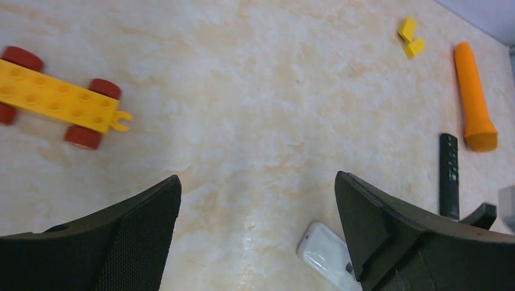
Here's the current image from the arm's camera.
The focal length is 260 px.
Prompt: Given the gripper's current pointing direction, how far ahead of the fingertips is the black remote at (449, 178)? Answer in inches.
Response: To be level with the black remote at (449, 178), the gripper must still advance 6.5 in.

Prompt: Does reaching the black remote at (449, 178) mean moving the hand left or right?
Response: To center on the black remote at (449, 178), the arm must translate right.

